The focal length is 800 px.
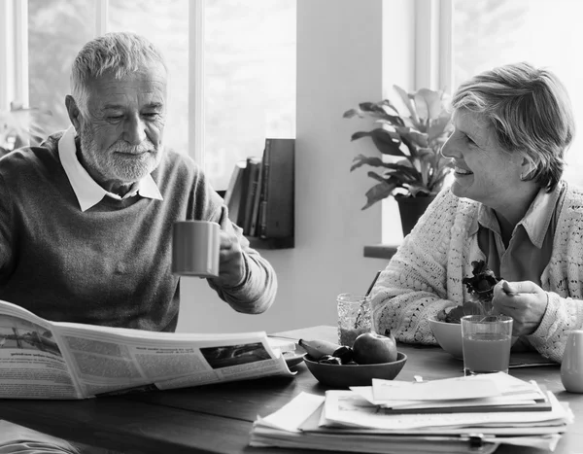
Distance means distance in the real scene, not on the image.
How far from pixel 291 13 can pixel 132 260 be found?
7.36ft

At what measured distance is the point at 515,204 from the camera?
6.62 feet

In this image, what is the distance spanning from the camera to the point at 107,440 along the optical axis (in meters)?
1.17

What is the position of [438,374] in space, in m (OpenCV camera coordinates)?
(0.28, 0.28, 1.51)

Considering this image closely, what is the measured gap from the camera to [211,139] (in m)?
4.17

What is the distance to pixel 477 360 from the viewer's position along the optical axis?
1.44 metres

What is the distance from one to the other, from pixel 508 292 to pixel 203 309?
8.75 ft

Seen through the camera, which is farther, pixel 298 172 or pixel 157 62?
pixel 298 172

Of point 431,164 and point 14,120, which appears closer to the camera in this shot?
point 431,164

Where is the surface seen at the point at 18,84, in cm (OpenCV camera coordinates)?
(-179, -94, 524)

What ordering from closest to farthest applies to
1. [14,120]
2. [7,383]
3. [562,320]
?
[7,383]
[562,320]
[14,120]

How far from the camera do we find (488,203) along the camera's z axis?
201 cm

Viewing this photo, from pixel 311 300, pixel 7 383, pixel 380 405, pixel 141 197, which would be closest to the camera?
pixel 380 405

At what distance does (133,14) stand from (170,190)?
2708 mm

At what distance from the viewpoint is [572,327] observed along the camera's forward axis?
5.47 ft

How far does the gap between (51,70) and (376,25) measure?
2.64 meters

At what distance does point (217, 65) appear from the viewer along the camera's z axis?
4.12 metres

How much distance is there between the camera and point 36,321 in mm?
1246

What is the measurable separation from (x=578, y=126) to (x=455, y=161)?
3.98 ft

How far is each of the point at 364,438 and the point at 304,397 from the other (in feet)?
0.66

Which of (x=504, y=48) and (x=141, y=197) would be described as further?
(x=504, y=48)

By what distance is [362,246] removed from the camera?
132 inches

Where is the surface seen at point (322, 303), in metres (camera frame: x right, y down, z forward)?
(0.14, 0.34, 3.55)
